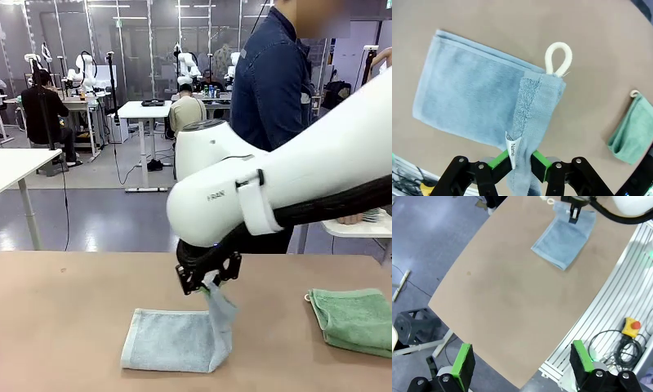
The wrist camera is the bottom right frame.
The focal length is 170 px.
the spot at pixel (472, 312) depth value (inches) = 29.3
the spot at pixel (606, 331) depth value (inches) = 30.0
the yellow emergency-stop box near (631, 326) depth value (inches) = 26.8
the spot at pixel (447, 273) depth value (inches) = 31.0
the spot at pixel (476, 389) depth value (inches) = 63.7
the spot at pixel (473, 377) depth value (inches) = 64.4
